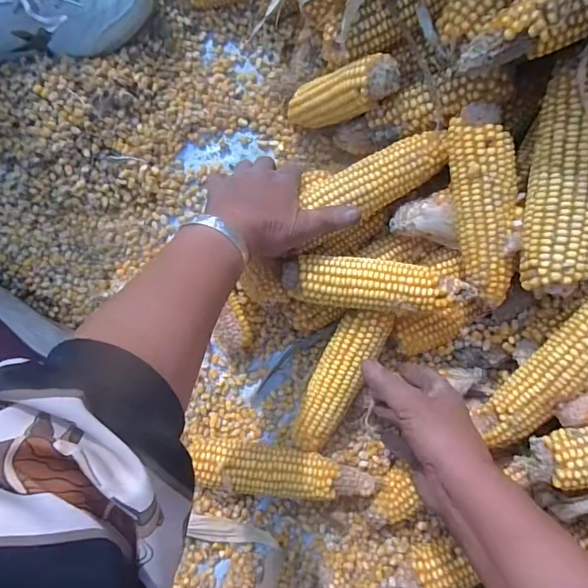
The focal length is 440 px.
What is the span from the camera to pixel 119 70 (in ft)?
1.609

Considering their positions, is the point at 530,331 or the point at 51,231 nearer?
the point at 530,331

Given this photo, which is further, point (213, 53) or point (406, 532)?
point (213, 53)

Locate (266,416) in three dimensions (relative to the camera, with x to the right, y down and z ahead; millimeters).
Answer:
(-31, 136, 490)

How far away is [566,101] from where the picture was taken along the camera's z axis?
330 millimetres

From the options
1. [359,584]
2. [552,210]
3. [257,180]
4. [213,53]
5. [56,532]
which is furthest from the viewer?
[213,53]

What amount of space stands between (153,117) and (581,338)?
1.590ft

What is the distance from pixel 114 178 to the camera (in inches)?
19.50

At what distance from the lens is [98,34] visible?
0.476 meters

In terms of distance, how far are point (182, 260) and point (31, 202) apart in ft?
0.947

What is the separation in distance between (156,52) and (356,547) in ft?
1.928

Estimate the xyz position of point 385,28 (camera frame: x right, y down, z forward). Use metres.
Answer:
(0.079, -0.228, 0.380)

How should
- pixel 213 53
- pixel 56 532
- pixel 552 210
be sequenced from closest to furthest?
pixel 56 532 < pixel 552 210 < pixel 213 53

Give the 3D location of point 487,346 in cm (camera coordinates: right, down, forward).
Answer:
(19.0, 5.2, 43.6)

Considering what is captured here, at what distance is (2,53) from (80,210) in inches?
7.10

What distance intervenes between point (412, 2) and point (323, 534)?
0.512 meters

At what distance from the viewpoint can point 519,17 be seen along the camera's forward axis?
0.301 meters

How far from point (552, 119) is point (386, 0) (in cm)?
16.7

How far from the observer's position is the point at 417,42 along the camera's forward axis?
0.391 meters

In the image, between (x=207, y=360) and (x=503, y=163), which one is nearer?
(x=503, y=163)

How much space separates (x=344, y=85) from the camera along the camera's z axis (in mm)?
393

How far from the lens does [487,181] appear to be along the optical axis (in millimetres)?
357

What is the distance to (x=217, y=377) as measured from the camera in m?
0.500
